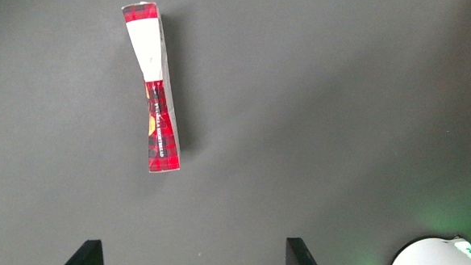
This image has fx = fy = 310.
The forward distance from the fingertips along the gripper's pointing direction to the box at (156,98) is 23.7cm.
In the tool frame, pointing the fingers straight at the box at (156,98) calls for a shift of 5.8cm to the left and 6.8cm up.
